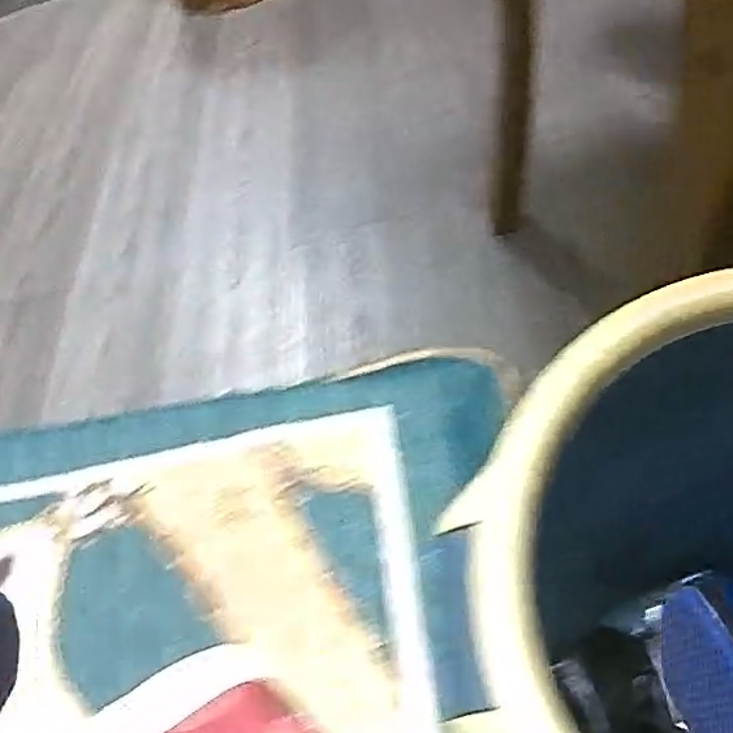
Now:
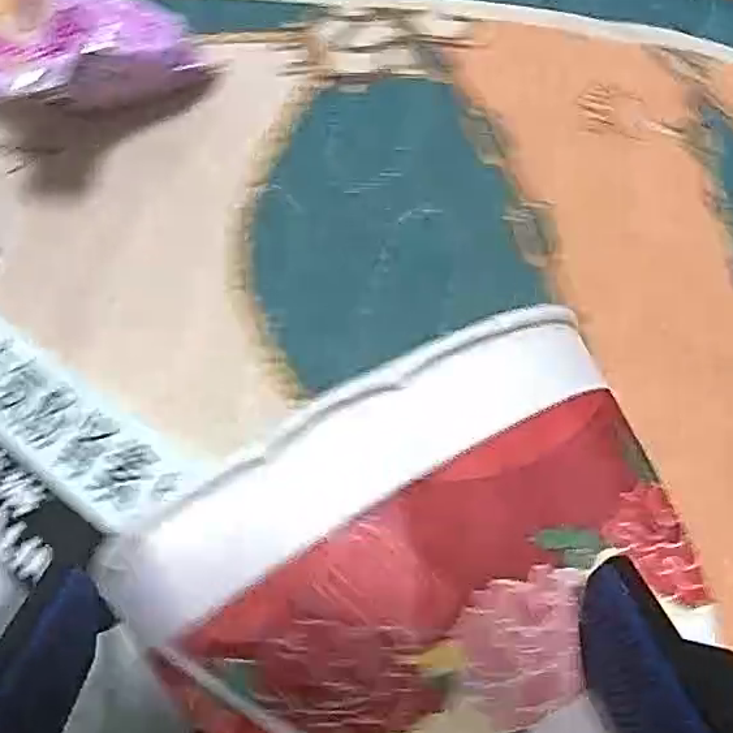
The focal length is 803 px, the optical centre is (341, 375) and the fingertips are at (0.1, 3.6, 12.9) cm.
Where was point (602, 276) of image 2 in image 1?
[249, 612]
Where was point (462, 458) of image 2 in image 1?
[181, 724]
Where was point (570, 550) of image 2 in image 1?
out of view
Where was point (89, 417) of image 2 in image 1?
out of view
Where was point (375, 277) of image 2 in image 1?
[127, 654]
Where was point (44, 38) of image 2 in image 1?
out of view
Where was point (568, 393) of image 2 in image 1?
[234, 683]
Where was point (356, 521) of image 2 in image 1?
out of view
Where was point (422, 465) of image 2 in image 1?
[158, 731]
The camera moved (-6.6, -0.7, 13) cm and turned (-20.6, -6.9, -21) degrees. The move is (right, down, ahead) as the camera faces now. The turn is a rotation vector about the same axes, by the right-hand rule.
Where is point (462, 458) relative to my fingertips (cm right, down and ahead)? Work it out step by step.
Same point in image 1: (181, 724)
Lens distortion: too large to triangulate
Estimated depth: about 11.6 cm
Right of the camera = (x - centre x) * depth / focal length = (462 - 341) * 11.6 / 803 = 1.7 cm
Down from the camera = (y - centre y) * depth / focal length = (458 - 375) * 11.6 / 803 = 1.2 cm
From the fingertips = (right, down, depth) - fingertips = (1.7, 1.2, 11.6) - (0.1, 3.6, 12.9) = (1.6, -2.4, -1.3) cm
Between the fingers? no
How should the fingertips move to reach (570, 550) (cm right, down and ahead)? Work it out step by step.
Same point in image 1: out of view, so can't triangulate
Estimated depth: about 11.3 cm
Right of the camera: about 3.4 cm
Down from the camera: about 2.6 cm
From the fingertips = (right, down, depth) - fingertips = (3.4, 2.6, 11.3) - (0.1, 3.6, 12.9) = (3.3, -1.0, -1.6) cm
Between the fingers? maybe
